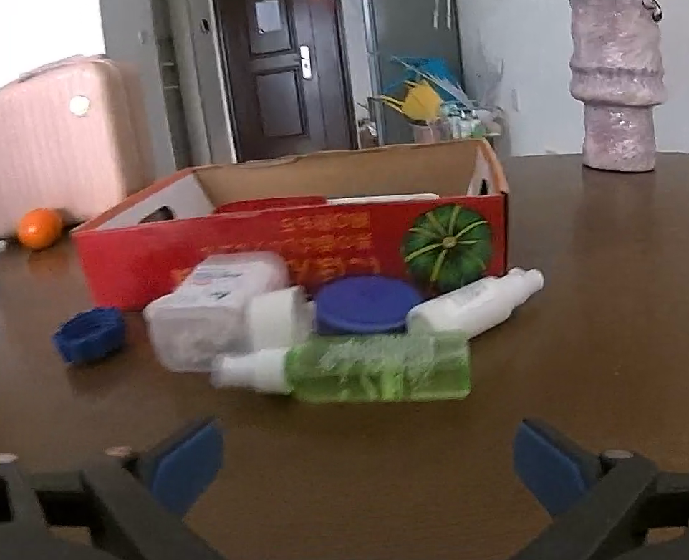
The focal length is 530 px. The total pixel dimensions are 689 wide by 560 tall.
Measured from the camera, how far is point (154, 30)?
3.235 meters

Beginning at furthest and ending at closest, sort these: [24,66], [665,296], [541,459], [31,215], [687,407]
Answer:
[24,66]
[31,215]
[665,296]
[687,407]
[541,459]

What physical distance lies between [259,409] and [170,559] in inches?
8.28

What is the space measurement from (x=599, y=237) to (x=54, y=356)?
1.478ft

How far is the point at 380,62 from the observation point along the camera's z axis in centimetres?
301.9

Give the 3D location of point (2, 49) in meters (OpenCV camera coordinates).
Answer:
(-2.058, -1.385, 2.486)

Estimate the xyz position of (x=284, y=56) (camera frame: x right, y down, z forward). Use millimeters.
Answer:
(-569, -2071, 4613)

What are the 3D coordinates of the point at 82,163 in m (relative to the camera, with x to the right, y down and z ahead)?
(-0.369, -0.165, 0.673)

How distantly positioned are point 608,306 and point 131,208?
40.2 cm

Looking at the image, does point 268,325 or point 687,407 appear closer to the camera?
point 687,407

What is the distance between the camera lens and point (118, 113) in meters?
0.671

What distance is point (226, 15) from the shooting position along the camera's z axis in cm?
446.2

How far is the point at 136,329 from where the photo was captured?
1.213 feet

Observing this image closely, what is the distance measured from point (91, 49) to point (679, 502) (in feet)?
10.348

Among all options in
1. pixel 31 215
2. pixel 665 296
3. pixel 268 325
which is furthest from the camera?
pixel 31 215

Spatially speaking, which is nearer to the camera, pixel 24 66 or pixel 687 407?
pixel 687 407

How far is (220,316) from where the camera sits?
28.9 cm

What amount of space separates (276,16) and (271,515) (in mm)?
4993

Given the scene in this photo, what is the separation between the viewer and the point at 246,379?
0.853 ft

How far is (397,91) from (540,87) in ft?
4.780

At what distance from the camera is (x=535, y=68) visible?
1637mm

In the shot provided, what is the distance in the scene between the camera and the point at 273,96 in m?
4.758

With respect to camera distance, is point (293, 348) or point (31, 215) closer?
point (293, 348)
